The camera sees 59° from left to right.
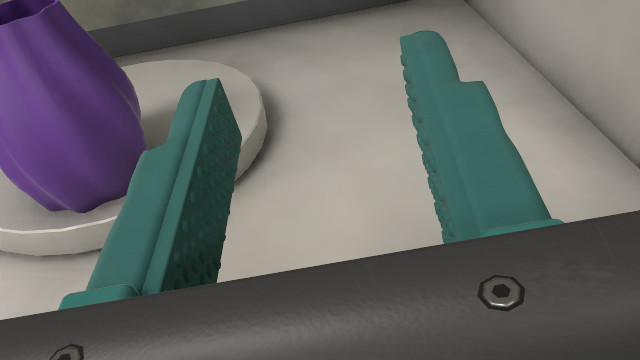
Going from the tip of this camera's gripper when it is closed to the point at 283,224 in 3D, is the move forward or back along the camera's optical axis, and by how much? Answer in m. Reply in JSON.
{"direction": "forward", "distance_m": 0.146}

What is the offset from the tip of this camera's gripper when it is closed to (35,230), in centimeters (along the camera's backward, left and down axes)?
(-14.0, 14.6, 5.0)

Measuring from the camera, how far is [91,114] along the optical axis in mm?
271

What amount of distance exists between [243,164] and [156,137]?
0.061 m

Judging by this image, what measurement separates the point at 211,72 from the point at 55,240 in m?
0.174

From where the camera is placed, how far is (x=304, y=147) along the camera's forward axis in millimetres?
353

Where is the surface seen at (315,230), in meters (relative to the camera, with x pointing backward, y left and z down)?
(-0.290, 0.002, 0.026)

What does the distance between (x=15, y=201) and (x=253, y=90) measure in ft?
0.523

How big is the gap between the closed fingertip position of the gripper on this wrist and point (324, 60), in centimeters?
30.6

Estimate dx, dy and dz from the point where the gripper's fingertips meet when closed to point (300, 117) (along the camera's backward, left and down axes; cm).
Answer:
(-23.2, 1.2, -1.8)

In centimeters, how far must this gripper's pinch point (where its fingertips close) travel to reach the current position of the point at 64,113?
16.1

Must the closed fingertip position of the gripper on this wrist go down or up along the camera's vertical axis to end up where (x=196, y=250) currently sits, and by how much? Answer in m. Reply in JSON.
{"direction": "down", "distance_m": 0.038}

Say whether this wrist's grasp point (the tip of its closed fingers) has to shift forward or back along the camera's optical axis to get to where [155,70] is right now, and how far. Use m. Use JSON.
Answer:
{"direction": "forward", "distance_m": 0.281}

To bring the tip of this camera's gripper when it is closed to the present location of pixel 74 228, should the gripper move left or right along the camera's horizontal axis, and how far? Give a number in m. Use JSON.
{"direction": "left", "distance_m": 0.125}

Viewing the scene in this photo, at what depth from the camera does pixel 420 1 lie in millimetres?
519

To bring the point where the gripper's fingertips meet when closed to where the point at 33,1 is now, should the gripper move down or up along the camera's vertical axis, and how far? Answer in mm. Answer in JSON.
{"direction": "up", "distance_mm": 64}

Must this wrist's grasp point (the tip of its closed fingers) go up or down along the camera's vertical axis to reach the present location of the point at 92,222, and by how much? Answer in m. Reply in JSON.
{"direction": "down", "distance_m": 0.046}

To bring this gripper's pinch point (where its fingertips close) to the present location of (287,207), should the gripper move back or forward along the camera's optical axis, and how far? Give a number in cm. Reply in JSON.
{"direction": "forward", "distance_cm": 15.7}

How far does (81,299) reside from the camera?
87 millimetres

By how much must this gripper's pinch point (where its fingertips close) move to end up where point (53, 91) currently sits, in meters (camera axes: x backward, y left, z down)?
(-0.107, 0.121, -0.016)
